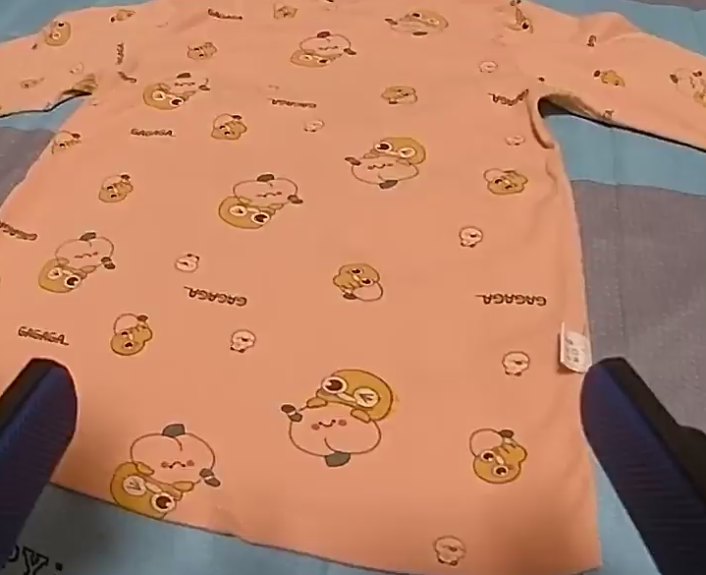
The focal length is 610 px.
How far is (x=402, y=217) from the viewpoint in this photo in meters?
0.327

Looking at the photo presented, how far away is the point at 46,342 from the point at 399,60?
30.5 cm

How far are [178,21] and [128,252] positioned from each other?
24.6 cm

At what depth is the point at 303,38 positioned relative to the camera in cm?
44.0

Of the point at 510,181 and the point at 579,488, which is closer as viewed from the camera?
the point at 579,488

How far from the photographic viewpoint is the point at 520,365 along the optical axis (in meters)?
0.271

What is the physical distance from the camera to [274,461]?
0.251 m

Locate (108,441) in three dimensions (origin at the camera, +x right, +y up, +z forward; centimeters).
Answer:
(-11.1, -7.4, 25.6)

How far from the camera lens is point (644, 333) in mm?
274

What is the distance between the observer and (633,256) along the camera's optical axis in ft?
0.991

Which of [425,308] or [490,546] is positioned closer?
[490,546]

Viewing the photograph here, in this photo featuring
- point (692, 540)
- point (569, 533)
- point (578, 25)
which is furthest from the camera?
point (578, 25)

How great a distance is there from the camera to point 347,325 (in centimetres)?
28.9

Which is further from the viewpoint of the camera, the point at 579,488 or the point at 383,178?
the point at 383,178

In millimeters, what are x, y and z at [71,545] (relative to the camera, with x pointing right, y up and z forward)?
(-121, -119, 229)

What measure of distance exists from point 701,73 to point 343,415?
0.372m

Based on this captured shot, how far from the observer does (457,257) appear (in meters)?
0.310

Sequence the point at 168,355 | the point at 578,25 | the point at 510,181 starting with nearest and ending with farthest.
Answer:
the point at 168,355, the point at 510,181, the point at 578,25

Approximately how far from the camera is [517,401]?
26.2 cm

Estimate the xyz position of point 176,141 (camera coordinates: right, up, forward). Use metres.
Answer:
(-0.117, 0.095, 0.379)

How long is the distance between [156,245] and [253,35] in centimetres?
21.7

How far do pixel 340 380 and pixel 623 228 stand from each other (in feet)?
0.582

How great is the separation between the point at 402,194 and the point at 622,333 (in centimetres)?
14.5
